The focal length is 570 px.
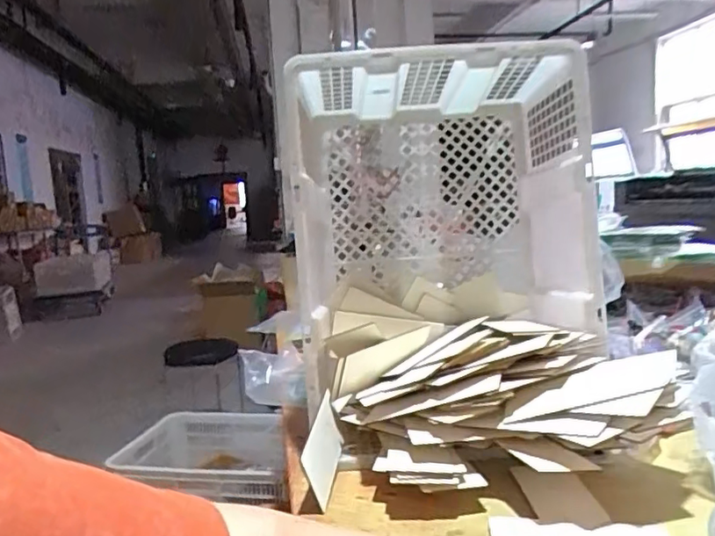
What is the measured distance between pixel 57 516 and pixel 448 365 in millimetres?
454

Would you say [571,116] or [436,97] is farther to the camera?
[436,97]

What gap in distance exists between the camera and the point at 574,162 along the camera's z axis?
691 mm

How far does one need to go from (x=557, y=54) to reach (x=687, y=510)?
503mm

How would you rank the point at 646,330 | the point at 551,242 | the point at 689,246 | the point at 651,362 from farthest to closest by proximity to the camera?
the point at 689,246 → the point at 646,330 → the point at 551,242 → the point at 651,362

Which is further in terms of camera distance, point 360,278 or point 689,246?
point 689,246

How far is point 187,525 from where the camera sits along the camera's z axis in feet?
0.906

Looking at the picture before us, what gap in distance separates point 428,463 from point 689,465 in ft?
1.001

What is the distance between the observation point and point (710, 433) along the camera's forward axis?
432 millimetres

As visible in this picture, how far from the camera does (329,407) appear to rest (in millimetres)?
679

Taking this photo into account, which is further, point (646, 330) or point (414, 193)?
point (646, 330)

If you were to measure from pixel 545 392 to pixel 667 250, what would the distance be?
106.3 centimetres

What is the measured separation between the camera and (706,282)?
44.39 inches

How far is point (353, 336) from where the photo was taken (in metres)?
0.690

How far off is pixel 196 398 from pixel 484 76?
2083mm

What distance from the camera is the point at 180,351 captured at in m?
2.426

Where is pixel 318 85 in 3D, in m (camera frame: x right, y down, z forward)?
(-0.052, -0.242, 0.759)

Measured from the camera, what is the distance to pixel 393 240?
83.1 cm

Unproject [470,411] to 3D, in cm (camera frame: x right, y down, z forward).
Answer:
(11.4, 14.5, 57.7)

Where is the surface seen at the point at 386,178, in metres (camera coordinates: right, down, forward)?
(0.043, -0.130, 0.833)

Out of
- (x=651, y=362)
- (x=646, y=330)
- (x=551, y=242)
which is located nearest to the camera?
(x=651, y=362)

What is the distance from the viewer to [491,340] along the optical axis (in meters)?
0.663

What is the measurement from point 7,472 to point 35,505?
1.8 cm
